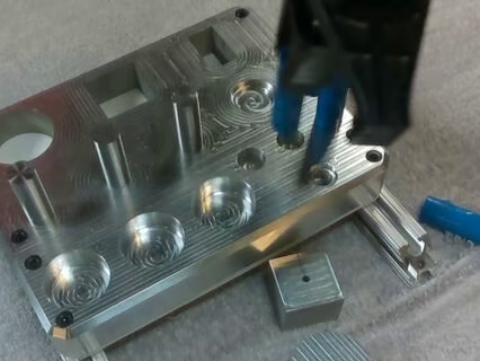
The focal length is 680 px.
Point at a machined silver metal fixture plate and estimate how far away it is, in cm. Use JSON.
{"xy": [163, 188], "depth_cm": 44.3}
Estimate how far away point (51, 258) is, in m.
0.420
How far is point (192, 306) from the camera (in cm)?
46.4
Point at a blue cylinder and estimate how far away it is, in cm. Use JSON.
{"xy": [441, 214], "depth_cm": 47.7}
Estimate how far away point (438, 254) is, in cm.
47.6
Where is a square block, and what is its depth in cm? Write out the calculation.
Pixel: (303, 284)
Opposite edges: (297, 254), (313, 322)
Span in pixels = √((313 − 297)² + (322 − 254)²) = 70 px
Real span ≈ 4.5 cm
Distance from the camera = focal length × real span / span in pixels = 680 × 4.5 / 70 = 43.7 cm
